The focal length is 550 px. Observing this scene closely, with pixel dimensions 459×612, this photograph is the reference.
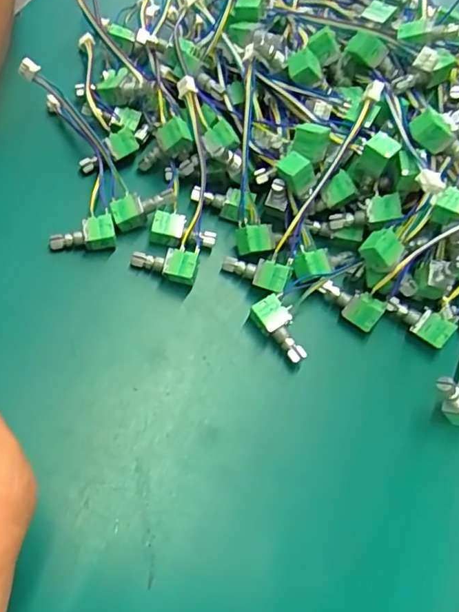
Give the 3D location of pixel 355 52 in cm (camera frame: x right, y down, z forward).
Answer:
(5.4, -11.2, 25.5)

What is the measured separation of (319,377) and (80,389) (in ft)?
0.319

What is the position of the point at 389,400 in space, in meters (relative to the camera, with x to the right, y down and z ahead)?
(0.062, 0.038, 0.232)

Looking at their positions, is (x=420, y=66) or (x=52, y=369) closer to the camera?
(x=52, y=369)

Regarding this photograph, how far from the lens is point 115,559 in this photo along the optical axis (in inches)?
7.23

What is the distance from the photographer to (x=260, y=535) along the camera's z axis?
0.636 ft

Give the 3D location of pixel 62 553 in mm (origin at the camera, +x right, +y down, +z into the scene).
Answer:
(-58, 85, 181)

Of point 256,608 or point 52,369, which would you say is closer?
point 256,608

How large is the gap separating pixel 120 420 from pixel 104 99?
15.4 centimetres

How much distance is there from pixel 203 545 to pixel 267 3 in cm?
23.7

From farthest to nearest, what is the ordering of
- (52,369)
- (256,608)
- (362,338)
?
(362,338)
(52,369)
(256,608)

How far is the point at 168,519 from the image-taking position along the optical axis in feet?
0.628

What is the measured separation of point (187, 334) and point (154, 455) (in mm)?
52

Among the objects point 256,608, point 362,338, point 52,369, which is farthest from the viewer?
point 362,338

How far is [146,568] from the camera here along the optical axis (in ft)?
0.603

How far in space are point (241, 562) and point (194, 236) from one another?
131mm

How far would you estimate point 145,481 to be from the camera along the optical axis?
196mm

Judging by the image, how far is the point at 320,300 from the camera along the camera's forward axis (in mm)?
245

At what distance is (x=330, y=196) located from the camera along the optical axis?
0.818 ft

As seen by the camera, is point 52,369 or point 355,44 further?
point 355,44

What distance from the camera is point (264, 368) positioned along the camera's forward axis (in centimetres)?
22.9

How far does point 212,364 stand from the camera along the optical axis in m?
0.223

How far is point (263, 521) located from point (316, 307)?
9.3 cm
